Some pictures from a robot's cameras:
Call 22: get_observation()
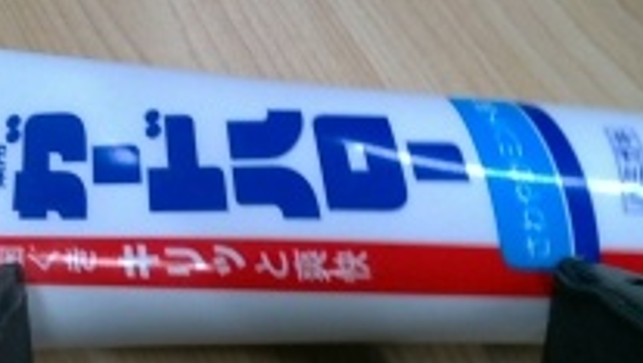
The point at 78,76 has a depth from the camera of 9.4cm.
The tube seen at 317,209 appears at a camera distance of 9.0cm.
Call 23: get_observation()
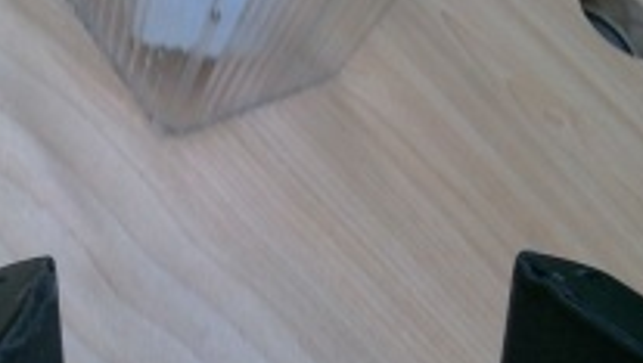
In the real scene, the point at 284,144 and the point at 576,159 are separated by 12.5cm, point to point.
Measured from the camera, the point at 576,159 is 27.9cm away.
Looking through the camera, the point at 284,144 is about 22.0cm away.
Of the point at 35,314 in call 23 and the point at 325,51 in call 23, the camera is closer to the point at 35,314 in call 23.
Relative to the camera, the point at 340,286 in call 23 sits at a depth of 20.0cm.
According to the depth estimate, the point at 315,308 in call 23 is 19.2cm from the camera.
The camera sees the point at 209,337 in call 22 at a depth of 10.3cm.
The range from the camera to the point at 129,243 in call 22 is 8.5cm.
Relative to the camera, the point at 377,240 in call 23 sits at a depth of 21.5cm.
